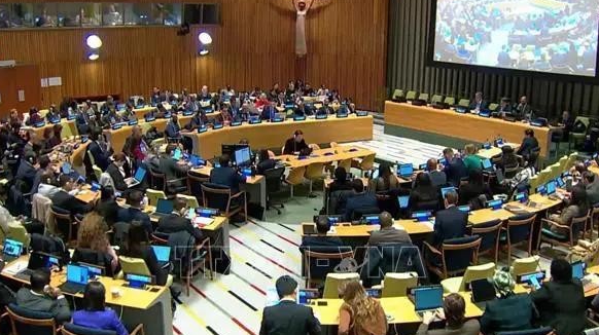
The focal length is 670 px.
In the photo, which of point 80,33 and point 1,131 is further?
point 80,33

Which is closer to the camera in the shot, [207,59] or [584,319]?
[584,319]

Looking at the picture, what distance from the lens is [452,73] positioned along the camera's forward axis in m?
22.6

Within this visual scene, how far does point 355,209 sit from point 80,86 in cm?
1425

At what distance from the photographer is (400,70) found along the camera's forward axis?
948 inches

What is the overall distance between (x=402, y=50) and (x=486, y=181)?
485 inches

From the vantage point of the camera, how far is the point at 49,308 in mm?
6721

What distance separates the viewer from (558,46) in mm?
17739

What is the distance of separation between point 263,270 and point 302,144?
5092 millimetres

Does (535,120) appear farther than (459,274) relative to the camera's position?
Yes

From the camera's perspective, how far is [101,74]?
2193cm

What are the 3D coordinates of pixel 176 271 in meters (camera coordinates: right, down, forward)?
(-1.70, 1.44, 9.27)

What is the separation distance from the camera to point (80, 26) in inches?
836

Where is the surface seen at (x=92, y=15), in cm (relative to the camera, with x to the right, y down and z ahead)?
(-664, -486, 2148)

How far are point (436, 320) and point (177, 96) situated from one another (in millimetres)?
15687

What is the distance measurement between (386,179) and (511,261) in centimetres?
239

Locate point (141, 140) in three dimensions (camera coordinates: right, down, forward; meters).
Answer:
(-3.28, -0.57, 13.93)

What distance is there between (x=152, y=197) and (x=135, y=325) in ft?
10.6

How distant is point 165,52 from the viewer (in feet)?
76.2

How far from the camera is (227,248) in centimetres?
1013

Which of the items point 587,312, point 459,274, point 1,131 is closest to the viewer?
point 587,312

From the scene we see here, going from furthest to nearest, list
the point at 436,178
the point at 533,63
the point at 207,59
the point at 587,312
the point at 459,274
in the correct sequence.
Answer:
the point at 207,59
the point at 533,63
the point at 436,178
the point at 459,274
the point at 587,312

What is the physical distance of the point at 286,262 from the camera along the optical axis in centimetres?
1037
